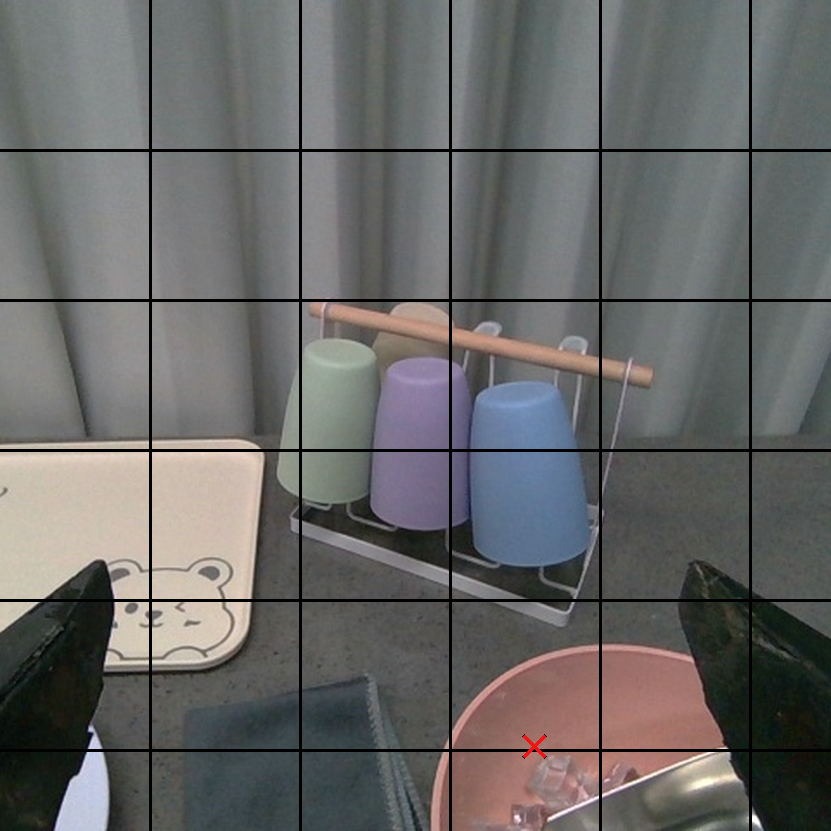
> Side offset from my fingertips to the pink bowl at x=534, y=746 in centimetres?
9.6 cm to the right.
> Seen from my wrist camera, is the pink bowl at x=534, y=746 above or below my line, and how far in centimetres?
24.6 cm down.
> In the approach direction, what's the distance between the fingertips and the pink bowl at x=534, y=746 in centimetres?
14.3 cm.
